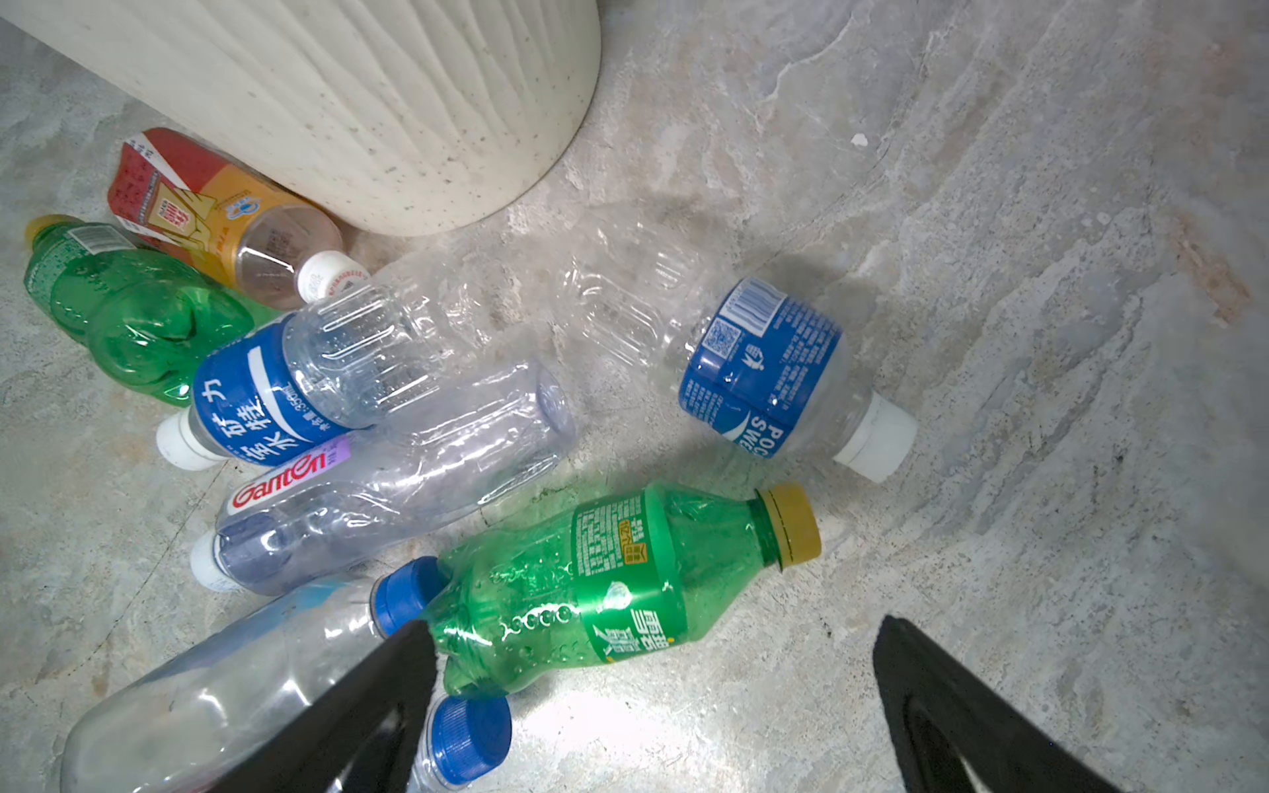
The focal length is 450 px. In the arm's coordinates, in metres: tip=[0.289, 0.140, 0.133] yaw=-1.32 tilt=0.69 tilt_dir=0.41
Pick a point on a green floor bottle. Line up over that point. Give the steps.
Green floor bottle: pixel (603, 577)
Going straight down, the gripper lands at: (671, 583)
Error right in the image: about -0.024 m
Error up in the image: about 0.001 m
Image right, in the arm's axes = (cos(yaw), sin(yaw)) = (cos(-1.32), sin(-1.32)) = (0.248, -0.969)
Image up, in the arm's axes = (-sin(yaw), cos(yaw)) = (0.969, 0.248)
Move = error right * image right + error up * image up = -0.024 * (0.248, -0.969) + 0.001 * (0.969, 0.248) = (-0.005, 0.024) m
New position = tip + move = (0.289, 0.140) + (-0.005, 0.024) = (0.284, 0.164) m
Distance to move = sqrt((-0.005)^2 + 0.024^2) = 0.025 m
Lined up to begin with (within 0.02 m)? 0.025 >= 0.02, so no
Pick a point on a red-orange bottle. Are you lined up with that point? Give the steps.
Red-orange bottle: pixel (205, 205)
Going straight down, the gripper lands at: (671, 583)
Error right in the image: about -0.229 m
Error up in the image: about 0.160 m
Image right, in the arm's axes = (cos(yaw), sin(yaw)) = (cos(-1.32), sin(-1.32)) = (0.248, -0.969)
Image up, in the arm's axes = (-sin(yaw), cos(yaw)) = (0.969, 0.248)
Move = error right * image right + error up * image up = -0.229 * (0.248, -0.969) + 0.160 * (0.969, 0.248) = (0.098, 0.262) m
New position = tip + move = (0.289, 0.140) + (0.098, 0.262) = (0.387, 0.402) m
Distance to move = sqrt(0.098^2 + 0.262^2) = 0.280 m
Lined up (within 0.02 m)? 0.280 >= 0.02, so no
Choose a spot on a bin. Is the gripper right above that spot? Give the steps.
Bin: pixel (384, 103)
Going straight down, the gripper lands at: (671, 583)
Error right in the image: about -0.112 m
Error up in the image: about 0.172 m
Image right, in the arm's axes = (cos(yaw), sin(yaw)) = (cos(-1.32), sin(-1.32)) = (0.248, -0.969)
Image up, in the arm's axes = (-sin(yaw), cos(yaw)) = (0.969, 0.248)
Move = error right * image right + error up * image up = -0.112 * (0.248, -0.969) + 0.172 * (0.969, 0.248) = (0.139, 0.151) m
New position = tip + move = (0.289, 0.140) + (0.139, 0.151) = (0.428, 0.291) m
Distance to move = sqrt(0.139^2 + 0.151^2) = 0.205 m
Lined up (within 0.02 m)? 0.205 >= 0.02, so no
